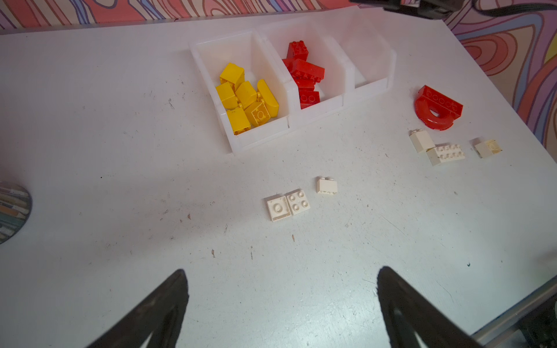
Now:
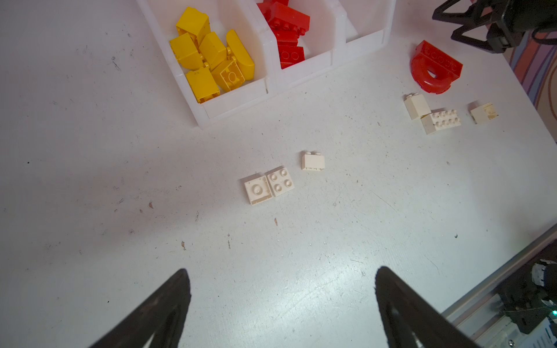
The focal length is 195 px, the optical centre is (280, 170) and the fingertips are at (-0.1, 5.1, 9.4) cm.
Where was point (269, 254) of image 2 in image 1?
[287, 267]
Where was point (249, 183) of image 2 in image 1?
[271, 202]
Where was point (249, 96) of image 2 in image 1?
[274, 130]
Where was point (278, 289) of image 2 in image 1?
[293, 301]
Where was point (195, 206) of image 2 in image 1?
[225, 219]
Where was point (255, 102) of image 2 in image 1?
[278, 135]
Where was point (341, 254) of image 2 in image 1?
[353, 273]
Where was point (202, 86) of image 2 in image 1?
[237, 122]
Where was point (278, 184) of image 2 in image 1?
[296, 204]
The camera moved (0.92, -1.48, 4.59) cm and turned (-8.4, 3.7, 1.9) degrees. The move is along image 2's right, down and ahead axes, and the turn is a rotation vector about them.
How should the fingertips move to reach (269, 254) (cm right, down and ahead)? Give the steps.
Same point in image 1: (287, 267)
Lens distortion: small
Corrected for the turn = (287, 267) rotated by (8.4, -3.7, -1.9) degrees = (277, 233)
Disparity in y = 233 − 254 = -21 px
Pixels from centre = 233 − 170 = 63 px
Depth = (focal length × move down − pixels from centre × move ahead) / disparity = (195 × (-1.48) − 63 × 4.59) / (-21) = (-288.6 − 289.17) / (-21) = -577.77 / (-21) = 27.5 cm
Right of the camera ≈ -1.5 cm
Down from the camera ≈ 11.1 cm
Offset = (right, down, depth) − fingertips = (-1.5, 11.1, 27.5) − (-0.1, 5.1, 9.4) = (-1.4, 6.0, 18.1) cm
Would the fingertips close on that exact spot? no
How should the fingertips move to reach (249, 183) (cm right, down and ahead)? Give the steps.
Same point in image 1: (271, 202)
Lens distortion: small
Corrected for the turn = (271, 202) rotated by (8.4, -3.7, -1.9) degrees = (259, 174)
Disparity in x = 259 − 249 = 10 px
Pixels from centre = 259 − 280 = -21 px
Depth = (focal length × move right − pixels from centre × move ahead) / disparity = (195 × 0.92 − (-21) × 4.59) / 10 = (179.4 − (-96.39)) / 10 = 275.79 / 10 = 27.6 cm
Right of the camera ≈ -4.3 cm
Down from the camera ≈ 1.7 cm
Offset = (right, down, depth) − fingertips = (-4.3, 1.7, 27.6) − (-0.1, 5.1, 9.4) = (-4.2, -3.4, 18.2) cm
Would the fingertips close on that exact spot? no
